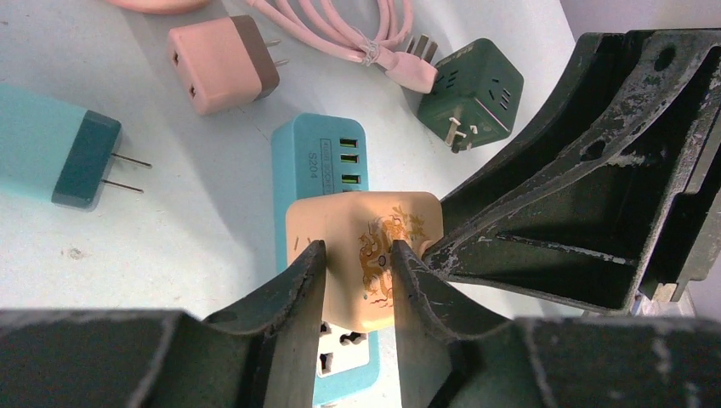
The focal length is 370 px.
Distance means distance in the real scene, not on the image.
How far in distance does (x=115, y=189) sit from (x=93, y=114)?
3.9 centimetres

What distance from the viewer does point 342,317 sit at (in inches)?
5.69

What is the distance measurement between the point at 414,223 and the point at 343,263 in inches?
1.50

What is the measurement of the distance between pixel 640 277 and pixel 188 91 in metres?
0.220

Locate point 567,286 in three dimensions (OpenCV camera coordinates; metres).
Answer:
(0.086, 0.035, 0.153)

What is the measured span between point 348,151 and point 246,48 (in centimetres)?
7.7

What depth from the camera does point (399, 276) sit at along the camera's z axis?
4.38 inches

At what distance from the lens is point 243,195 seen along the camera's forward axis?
21.0cm

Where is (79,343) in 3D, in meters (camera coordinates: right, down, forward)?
(-0.026, 0.013, 0.033)

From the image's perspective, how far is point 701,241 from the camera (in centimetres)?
12.7

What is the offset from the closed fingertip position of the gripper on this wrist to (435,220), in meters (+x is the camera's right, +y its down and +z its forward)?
(0.036, -0.010, 0.019)

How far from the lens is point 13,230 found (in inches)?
6.05

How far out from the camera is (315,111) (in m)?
0.243

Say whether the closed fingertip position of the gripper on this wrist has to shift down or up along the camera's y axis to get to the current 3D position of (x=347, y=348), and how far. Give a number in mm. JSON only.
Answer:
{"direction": "down", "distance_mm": 62}

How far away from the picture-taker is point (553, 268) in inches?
5.98

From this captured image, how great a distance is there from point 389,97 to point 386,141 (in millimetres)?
36

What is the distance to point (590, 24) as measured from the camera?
48.3cm

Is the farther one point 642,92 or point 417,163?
point 417,163

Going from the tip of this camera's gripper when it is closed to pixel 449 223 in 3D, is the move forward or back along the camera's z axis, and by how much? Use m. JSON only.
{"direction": "forward", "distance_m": 0.037}

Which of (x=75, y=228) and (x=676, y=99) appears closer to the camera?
(x=676, y=99)

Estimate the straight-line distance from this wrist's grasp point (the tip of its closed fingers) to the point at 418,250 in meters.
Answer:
0.029

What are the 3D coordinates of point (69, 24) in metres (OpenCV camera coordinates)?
(-0.139, -0.086, 0.172)

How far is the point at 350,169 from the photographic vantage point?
215 mm

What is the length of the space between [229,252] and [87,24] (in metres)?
0.131

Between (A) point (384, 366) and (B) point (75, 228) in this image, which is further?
(A) point (384, 366)

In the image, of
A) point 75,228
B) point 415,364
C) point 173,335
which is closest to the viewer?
point 173,335

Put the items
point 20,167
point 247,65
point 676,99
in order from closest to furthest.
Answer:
1. point 676,99
2. point 20,167
3. point 247,65
